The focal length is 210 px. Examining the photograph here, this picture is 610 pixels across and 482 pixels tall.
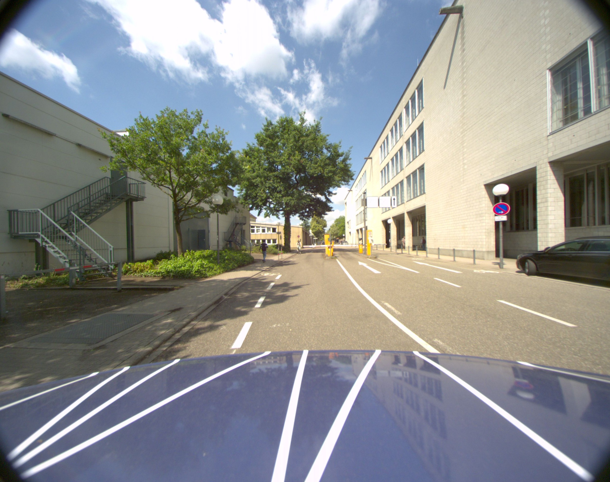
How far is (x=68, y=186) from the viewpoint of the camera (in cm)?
1010

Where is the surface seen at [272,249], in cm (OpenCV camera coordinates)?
(-368, 65, 2330)

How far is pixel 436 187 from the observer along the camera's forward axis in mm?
19118

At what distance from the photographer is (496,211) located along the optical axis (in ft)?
33.2

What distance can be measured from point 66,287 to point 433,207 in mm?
24009

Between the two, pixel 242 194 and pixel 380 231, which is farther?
pixel 380 231

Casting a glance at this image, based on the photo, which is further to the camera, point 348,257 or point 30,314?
point 348,257

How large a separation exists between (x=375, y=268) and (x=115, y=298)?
1109 centimetres

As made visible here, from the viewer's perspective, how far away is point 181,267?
29.2 ft

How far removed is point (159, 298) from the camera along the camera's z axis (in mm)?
6425

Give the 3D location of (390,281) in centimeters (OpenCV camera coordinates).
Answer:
(328, 149, 837)

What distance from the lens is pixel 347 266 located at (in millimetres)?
13513

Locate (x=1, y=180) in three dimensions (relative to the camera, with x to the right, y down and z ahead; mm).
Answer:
(-11312, -2344, 7947)

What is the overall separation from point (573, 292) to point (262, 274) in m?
11.4

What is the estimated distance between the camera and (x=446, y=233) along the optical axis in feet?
57.9

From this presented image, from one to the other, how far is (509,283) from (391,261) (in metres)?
7.86

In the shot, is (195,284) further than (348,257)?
No

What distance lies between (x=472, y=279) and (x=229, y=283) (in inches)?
390

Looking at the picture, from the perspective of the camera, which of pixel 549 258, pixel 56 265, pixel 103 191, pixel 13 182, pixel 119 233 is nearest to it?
pixel 549 258

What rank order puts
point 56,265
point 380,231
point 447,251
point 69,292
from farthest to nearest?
point 380,231 > point 447,251 > point 56,265 > point 69,292

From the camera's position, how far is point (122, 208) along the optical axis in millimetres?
12778

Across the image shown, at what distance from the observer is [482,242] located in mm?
13733

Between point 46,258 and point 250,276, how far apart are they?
803cm
